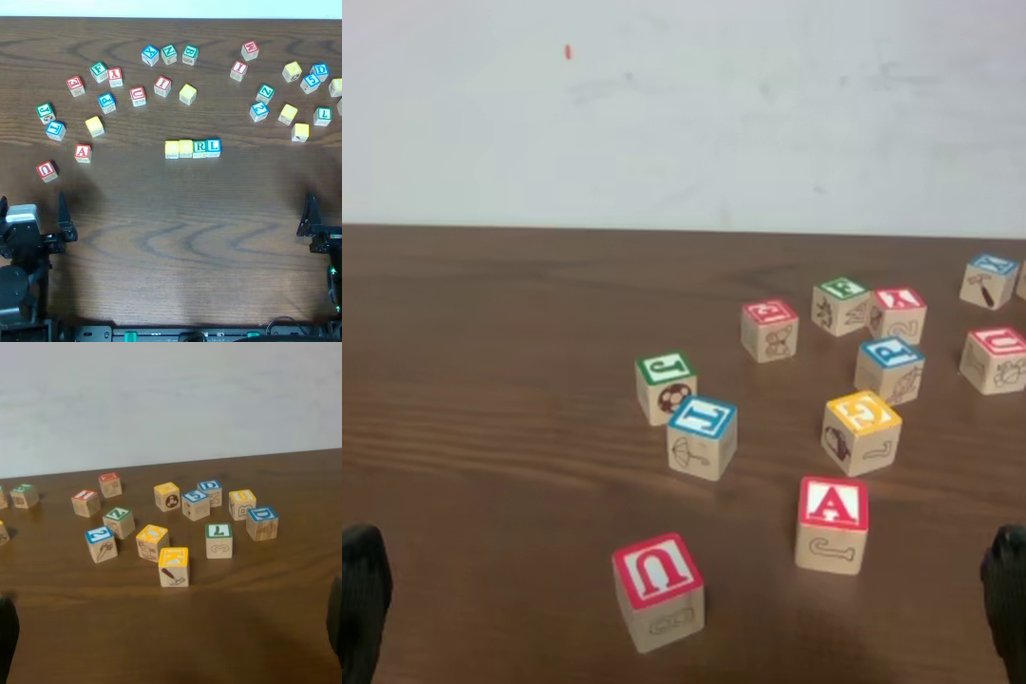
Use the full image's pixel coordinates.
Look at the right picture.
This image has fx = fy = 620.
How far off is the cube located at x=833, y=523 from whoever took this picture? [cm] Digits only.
27.0
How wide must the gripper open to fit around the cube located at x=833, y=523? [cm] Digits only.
3.0
